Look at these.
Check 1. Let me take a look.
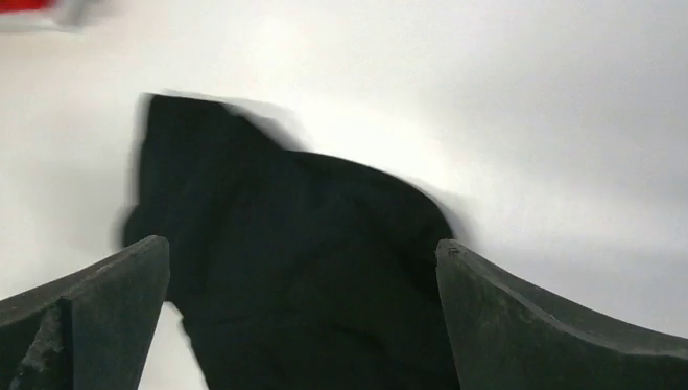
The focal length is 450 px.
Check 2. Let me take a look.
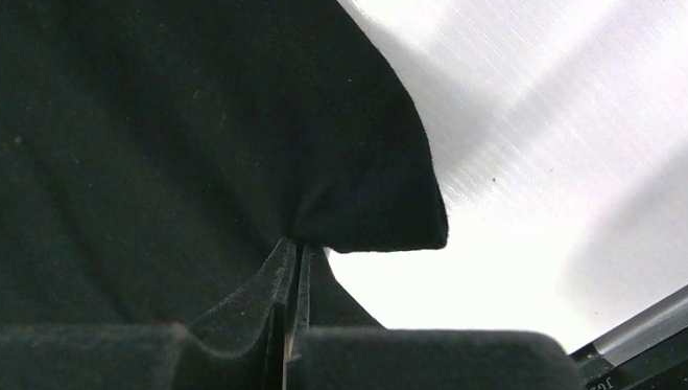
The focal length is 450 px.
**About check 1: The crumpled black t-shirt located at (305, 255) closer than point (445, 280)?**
No.

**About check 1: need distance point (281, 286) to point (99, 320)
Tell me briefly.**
About 255 millimeters, straight-line.

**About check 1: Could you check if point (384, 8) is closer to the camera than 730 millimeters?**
Yes.

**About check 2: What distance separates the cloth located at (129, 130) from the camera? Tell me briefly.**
Approximately 158 millimeters.

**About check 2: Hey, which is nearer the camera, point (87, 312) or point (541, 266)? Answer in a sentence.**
That's point (541, 266).

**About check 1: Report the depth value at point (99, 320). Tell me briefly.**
Maybe 99 millimeters.

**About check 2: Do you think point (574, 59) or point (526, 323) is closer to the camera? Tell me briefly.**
Looks like point (574, 59).

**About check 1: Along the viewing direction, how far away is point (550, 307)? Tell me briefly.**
91 millimeters.

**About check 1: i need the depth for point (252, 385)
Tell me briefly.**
Estimated at 359 millimeters.

